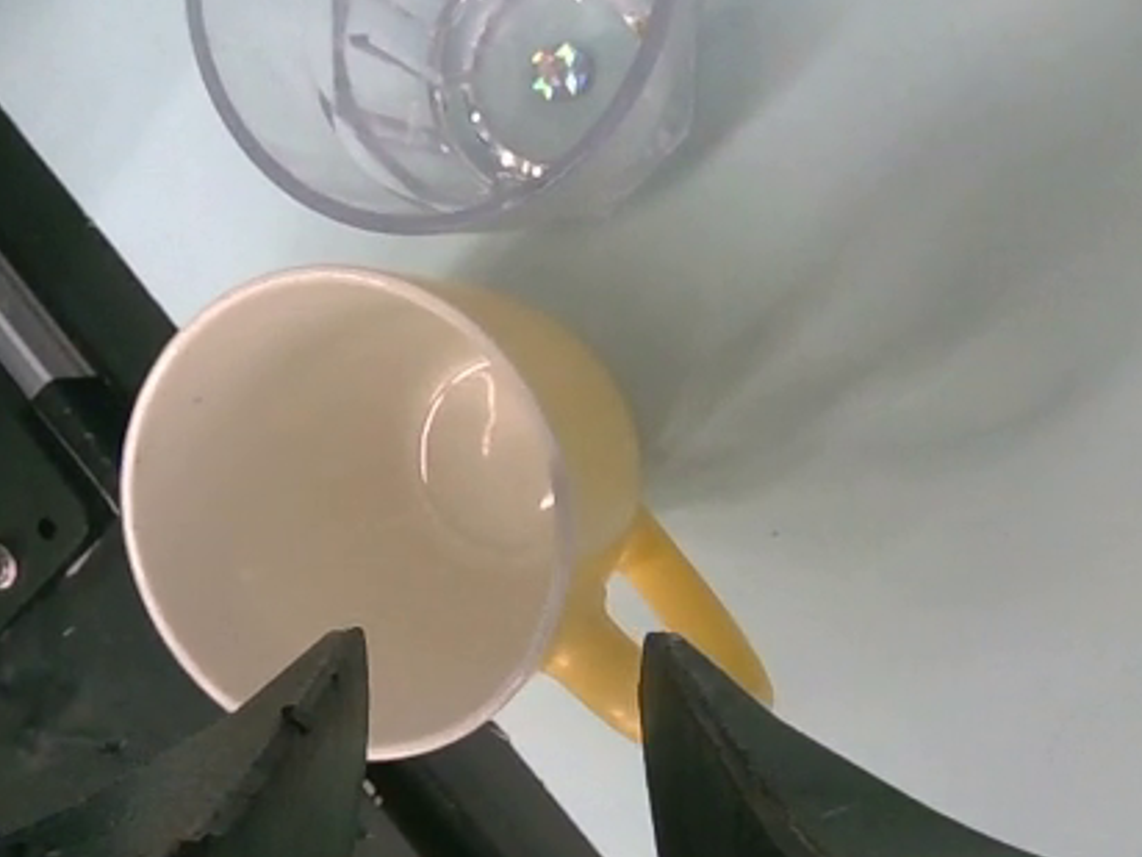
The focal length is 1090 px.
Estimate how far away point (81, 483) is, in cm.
30.5
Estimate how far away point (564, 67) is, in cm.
25.1
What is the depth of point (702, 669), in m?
0.125
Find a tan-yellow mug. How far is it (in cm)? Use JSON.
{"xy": [397, 459], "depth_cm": 27.4}
